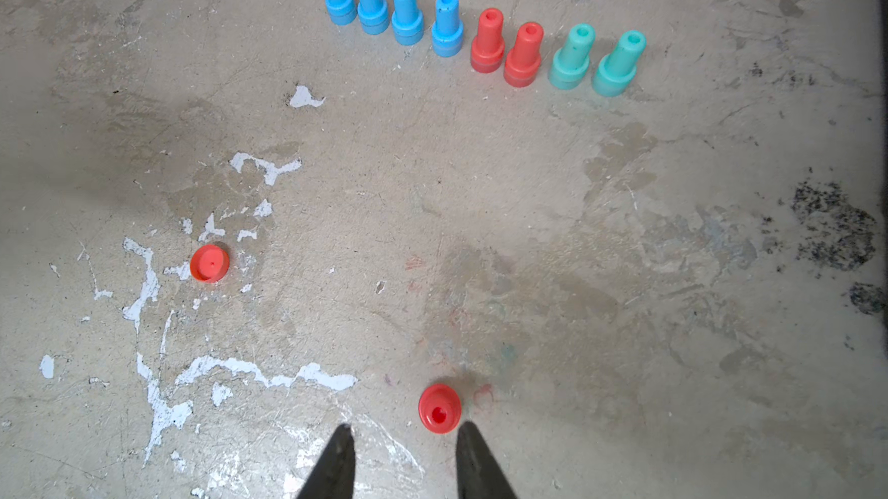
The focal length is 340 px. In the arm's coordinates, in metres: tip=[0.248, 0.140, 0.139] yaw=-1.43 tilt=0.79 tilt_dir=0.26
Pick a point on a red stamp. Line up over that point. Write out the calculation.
Red stamp: pixel (439, 409)
Spot straight below the gripper: (424, 407)
Offset right in the picture: about 0.008 m
Offset up in the picture: about -0.001 m
Picture right, in the arm's axes = (cos(yaw), sin(yaw)) = (cos(-1.43), sin(-1.43)) = (0.140, -0.990)
Picture up, in the arm's axes = (-sin(yaw), cos(yaw)) = (0.990, 0.140)
Move = offset right * picture right + offset up * picture up = 0.008 * (0.140, -0.990) + (-0.001) * (0.990, 0.140) = (0.000, -0.008) m
Target = tip + move = (0.248, 0.140) + (0.000, -0.008) = (0.248, 0.132) m
Length of the move = sqrt(0.000^2 + (-0.008)^2) = 0.008 m
Already lined up (within 0.02 m)? 0.008 < 0.02, so yes
